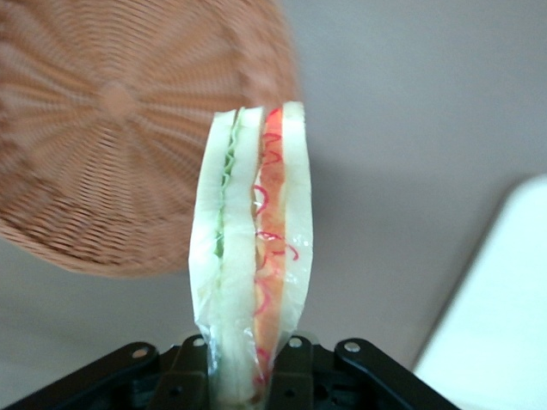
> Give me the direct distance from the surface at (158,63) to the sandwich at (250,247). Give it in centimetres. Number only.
22.4
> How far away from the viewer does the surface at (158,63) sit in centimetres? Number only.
27.5
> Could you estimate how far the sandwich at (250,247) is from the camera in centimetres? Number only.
11.6
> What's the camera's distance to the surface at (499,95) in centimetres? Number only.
28.2
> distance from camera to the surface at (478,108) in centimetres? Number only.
28.5
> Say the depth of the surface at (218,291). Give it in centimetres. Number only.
11.0
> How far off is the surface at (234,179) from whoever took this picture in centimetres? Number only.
13.4
